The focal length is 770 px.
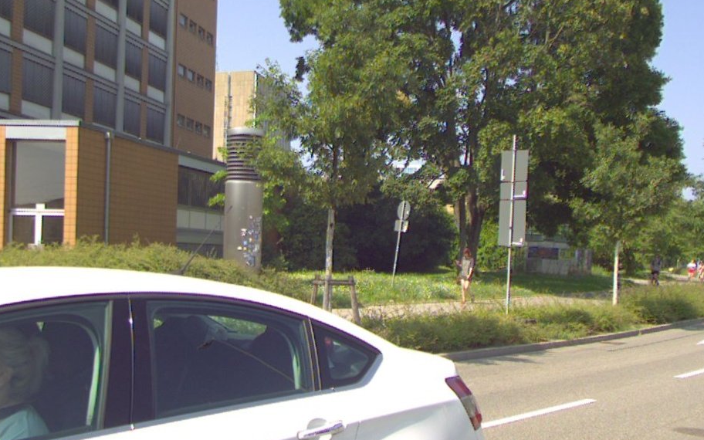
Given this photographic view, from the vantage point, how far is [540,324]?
1560cm

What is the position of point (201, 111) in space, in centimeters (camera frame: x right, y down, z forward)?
(-1195, -827, 6007)

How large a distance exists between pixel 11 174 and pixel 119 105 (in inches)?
985

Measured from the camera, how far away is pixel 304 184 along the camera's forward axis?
11457 mm

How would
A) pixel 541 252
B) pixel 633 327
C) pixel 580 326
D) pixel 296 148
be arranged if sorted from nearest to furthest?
pixel 296 148 → pixel 580 326 → pixel 633 327 → pixel 541 252

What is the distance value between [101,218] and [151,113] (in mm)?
29989

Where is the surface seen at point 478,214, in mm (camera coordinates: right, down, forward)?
(5375, -176, 34344)

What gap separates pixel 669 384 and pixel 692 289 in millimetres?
16555

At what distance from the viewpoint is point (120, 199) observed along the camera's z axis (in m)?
24.9

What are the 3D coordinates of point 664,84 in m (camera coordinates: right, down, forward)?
(12.16, -5.09, 32.44)

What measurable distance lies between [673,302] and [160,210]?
16768 millimetres

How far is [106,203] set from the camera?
2393 centimetres

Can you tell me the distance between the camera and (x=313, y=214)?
38.8 meters

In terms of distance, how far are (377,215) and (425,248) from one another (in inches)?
146

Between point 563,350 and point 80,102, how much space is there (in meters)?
36.4

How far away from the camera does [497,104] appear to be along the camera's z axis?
30.1 metres

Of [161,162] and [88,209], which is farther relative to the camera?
[161,162]

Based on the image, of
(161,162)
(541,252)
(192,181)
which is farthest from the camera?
(541,252)

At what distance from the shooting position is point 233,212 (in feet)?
60.0

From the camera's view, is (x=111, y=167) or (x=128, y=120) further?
(x=128, y=120)

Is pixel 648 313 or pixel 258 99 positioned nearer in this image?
pixel 258 99

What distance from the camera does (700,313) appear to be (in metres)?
24.2

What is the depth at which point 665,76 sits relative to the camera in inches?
1223
